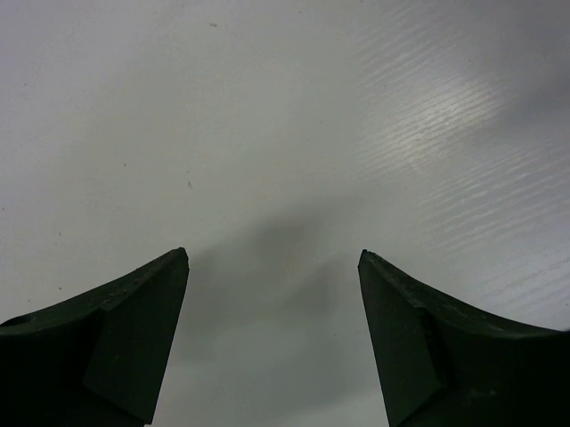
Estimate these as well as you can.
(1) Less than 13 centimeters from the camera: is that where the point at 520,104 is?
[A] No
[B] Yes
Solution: [A] No
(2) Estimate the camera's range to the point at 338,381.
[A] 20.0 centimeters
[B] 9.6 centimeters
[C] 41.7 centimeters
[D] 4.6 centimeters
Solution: [A] 20.0 centimeters
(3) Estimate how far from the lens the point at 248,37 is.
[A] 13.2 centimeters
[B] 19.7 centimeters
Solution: [B] 19.7 centimeters
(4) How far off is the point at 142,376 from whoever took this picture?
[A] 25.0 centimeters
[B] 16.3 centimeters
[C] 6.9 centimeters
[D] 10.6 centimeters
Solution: [D] 10.6 centimeters
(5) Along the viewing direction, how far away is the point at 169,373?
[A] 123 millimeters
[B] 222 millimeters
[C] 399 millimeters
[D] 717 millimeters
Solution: [B] 222 millimeters
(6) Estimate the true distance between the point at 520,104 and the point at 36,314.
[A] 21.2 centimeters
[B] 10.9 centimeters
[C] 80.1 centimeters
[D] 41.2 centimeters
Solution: [A] 21.2 centimeters
